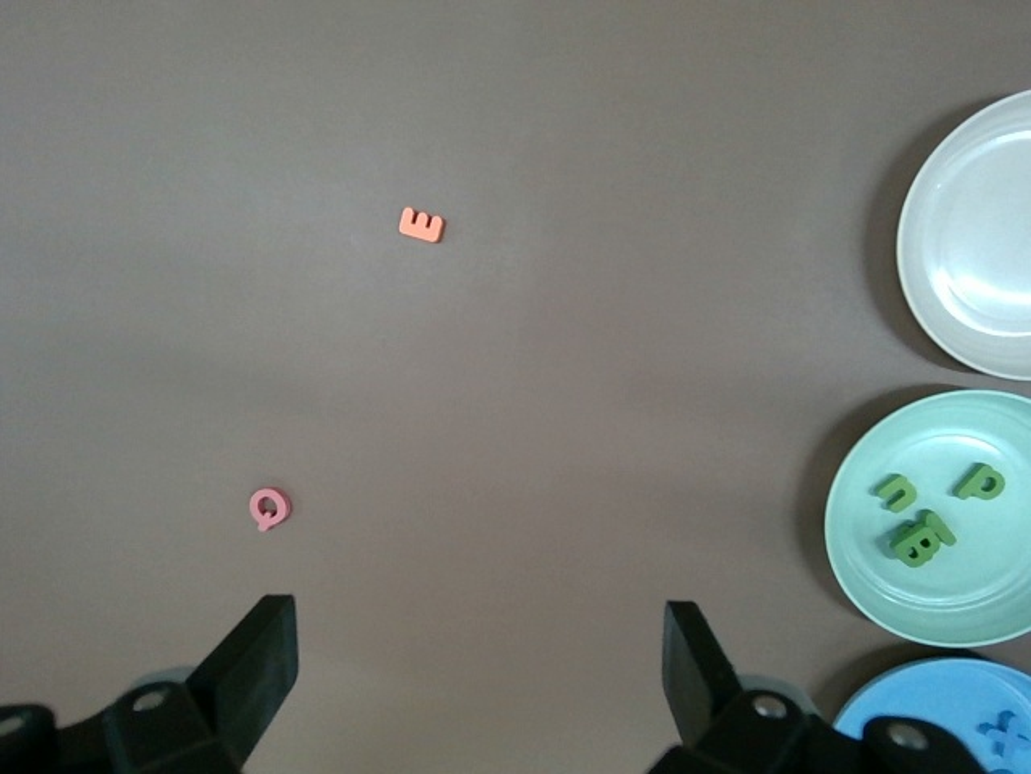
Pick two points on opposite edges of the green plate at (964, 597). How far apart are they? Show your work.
Real size: about 18.8 cm
Edges: (927, 399), (927, 642)
Apparent size = 642 - 399 = 243 px
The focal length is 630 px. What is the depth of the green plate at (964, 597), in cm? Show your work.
Depth = focal length * real size / apparent size = 630 * 18.8 / 243 = 48.7 cm
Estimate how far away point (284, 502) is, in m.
0.529
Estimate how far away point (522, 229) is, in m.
0.483
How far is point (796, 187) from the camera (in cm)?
46.0
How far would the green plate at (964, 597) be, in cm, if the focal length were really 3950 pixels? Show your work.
Depth = focal length * real size / apparent size = 3950 * 18.8 / 243 = 305.6 cm
